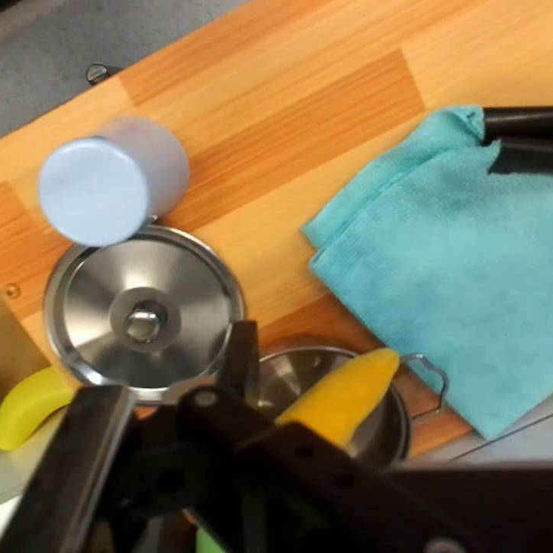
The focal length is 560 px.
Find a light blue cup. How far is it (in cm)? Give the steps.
Pixel: (104, 184)
Edges: (91, 136), (137, 229)
Apparent size = sqrt((137 - 91)^2 + (229 - 136)^2) = 104 px
Real size ≈ 3.5 cm
Distance = focal length * real size / apparent size = 560 * 3.5 / 104 = 18.8 cm
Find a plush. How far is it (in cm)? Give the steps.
Pixel: (357, 385)
Edges: (325, 376), (365, 419)
Apparent size = sqrt((365 - 325)^2 + (419 - 376)^2) = 59 px
Real size ≈ 2.7 cm
Distance = focal length * real size / apparent size = 560 * 2.7 / 59 = 25.6 cm
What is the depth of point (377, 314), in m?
0.282
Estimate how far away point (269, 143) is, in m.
0.262
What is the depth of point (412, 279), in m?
0.280
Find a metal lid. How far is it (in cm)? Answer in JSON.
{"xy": [144, 308], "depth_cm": 28.0}
